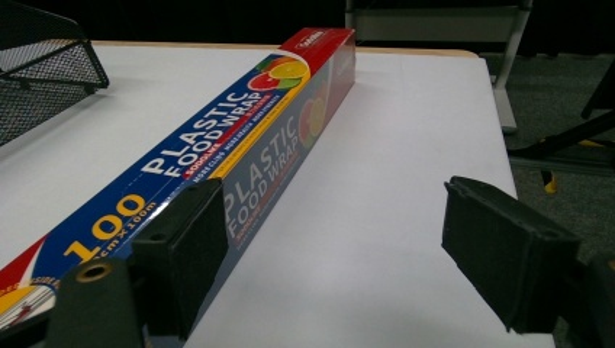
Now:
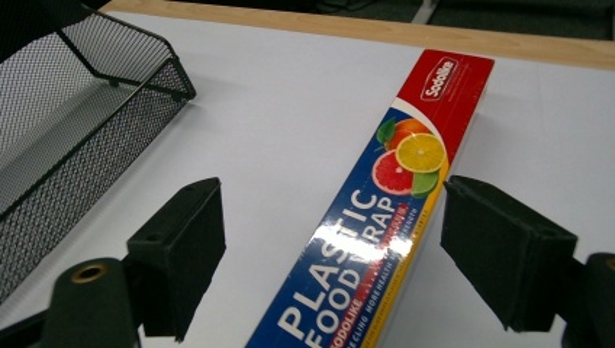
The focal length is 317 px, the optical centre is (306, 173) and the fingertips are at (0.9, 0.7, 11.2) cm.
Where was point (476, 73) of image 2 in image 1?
[338, 35]
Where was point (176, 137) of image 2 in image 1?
[82, 116]
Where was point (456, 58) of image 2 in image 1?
[325, 29]
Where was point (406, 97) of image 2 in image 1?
[285, 48]
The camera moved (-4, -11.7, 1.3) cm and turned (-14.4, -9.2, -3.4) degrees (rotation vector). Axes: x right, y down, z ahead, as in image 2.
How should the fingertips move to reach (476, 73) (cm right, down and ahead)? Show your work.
In image 1: (338, 35)
Lens distortion: small
With the camera's turn undone = (338, 35) rotated by (14.4, 9.2, 3.4) degrees = (413, -77)
Shift in y = -77 - 73 = -150 px
Pixels from centre = -77 - 173 = -250 px
Depth = (focal length × move down - pixels from centre × move ahead) / shift = (317 × (-11.7) - (-250) × 1.3) / (-150) = (-3708.9 - (-325)) / (-150) = -3383.9 / (-150) = 22.6 cm
Right of the camera ≈ 12.3 cm
Down from the camera ≈ -7.2 cm
Offset = (right, down, depth) - fingertips = (12.3, -7.2, 22.6) - (0.9, 0.7, 11.2) = (11.4, -7.9, 11.4) cm
Between the fingers? no
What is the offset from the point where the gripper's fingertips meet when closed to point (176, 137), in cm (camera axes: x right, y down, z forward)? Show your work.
In image 1: (82, 116)
Lens distortion: small
With the camera's turn undone = (82, 116) rotated by (14.4, 9.2, 3.4) degrees = (143, 26)
Shift in y = 26 - 137 = -111 px
Pixels from centre = 26 - 173 = -147 px
Depth = (focal length × move down - pixels from centre × move ahead) / shift = (317 × (-11.7) - (-147) × 1.3) / (-111) = (-3708.9 - (-191.1)) / (-111) = -3517.8 / (-111) = 31.7 cm
Right of the camera ≈ -13.2 cm
Down from the camera ≈ -3.7 cm
Offset = (right, down, depth) - fingertips = (-13.2, -3.7, 31.7) - (0.9, 0.7, 11.2) = (-14.1, -4.4, 20.5) cm
Between the fingers? no
